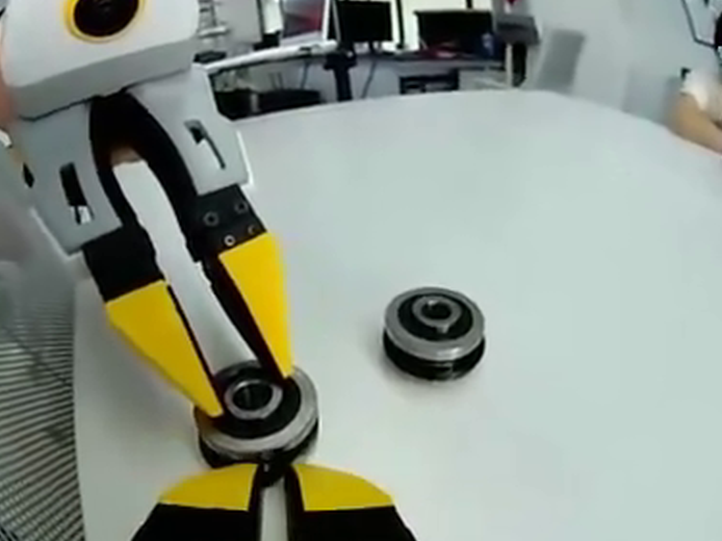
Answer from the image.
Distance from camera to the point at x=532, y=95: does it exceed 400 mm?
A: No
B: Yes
B: Yes
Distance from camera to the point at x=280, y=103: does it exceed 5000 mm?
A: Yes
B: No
B: No
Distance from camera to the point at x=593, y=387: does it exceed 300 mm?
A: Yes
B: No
B: No
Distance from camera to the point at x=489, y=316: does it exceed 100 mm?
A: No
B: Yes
B: Yes
